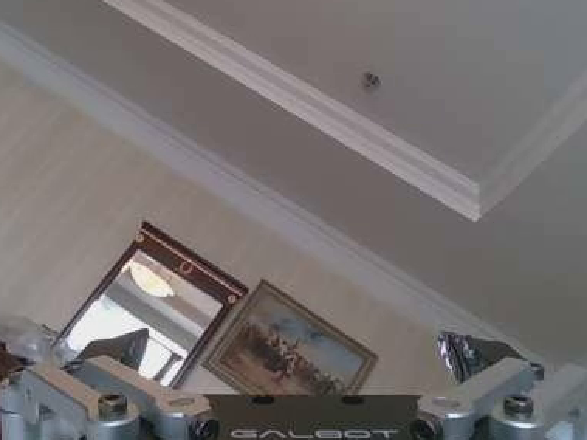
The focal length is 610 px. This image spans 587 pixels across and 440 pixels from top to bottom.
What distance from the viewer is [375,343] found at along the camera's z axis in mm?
3584

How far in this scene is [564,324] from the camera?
3187 millimetres

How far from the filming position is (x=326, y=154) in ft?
10.112

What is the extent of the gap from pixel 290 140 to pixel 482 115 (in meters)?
1.057

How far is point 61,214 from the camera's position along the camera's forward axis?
3626 millimetres

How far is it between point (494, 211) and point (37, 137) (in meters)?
2.789

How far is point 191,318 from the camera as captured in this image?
3.448 metres

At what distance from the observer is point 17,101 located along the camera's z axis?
3.872 m

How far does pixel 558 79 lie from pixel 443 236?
1.170 m

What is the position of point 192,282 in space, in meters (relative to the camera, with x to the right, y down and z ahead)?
(-0.586, 0.364, 3.521)

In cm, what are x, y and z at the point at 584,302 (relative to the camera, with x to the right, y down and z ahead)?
(136.8, 38.9, 292.3)

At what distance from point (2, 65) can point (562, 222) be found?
3.534m

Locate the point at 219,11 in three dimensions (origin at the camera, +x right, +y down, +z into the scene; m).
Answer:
(-0.349, -0.980, 2.811)

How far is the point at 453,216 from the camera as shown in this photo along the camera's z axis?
2912 millimetres

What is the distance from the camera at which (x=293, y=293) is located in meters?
3.630

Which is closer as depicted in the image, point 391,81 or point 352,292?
point 391,81

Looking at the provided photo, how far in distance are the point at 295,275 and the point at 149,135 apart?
129.7 cm

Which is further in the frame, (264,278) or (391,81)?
(264,278)

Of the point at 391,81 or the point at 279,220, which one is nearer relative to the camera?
the point at 391,81

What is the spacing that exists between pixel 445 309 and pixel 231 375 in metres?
1.332

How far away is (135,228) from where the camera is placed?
11.996 feet
